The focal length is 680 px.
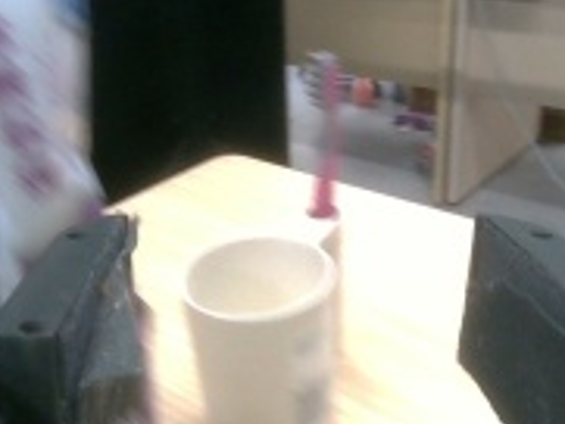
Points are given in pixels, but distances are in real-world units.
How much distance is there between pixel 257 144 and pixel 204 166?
86.0 centimetres

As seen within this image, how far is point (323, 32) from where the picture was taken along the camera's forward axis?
1888 mm

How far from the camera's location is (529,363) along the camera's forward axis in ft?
0.283

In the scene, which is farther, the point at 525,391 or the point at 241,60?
the point at 241,60

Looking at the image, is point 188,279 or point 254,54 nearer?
point 188,279

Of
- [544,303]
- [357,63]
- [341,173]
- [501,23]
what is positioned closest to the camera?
[544,303]

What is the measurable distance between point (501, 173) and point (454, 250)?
5.385 feet

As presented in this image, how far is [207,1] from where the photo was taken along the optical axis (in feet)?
4.599

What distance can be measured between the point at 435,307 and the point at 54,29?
1.201 ft

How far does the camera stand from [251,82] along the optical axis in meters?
1.473

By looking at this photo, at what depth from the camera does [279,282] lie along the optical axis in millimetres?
373

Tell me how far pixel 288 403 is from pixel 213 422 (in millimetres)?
48

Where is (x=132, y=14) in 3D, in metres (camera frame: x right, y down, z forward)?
(-0.274, -0.360, 1.221)

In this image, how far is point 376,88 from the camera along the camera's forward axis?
251.5 centimetres

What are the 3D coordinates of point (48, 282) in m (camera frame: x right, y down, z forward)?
(-0.028, 0.008, 0.078)

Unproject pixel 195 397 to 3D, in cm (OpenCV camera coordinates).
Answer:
(-5.1, 10.8, 39.3)

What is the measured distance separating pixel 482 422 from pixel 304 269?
0.125 m

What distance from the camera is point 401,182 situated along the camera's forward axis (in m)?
2.036

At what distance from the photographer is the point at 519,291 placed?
0.089m

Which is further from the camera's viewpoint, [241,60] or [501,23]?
[501,23]

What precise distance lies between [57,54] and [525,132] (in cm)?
214.1

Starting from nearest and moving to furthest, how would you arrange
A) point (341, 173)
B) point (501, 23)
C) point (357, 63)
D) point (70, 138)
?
point (70, 138) → point (501, 23) → point (357, 63) → point (341, 173)

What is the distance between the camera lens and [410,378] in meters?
0.399
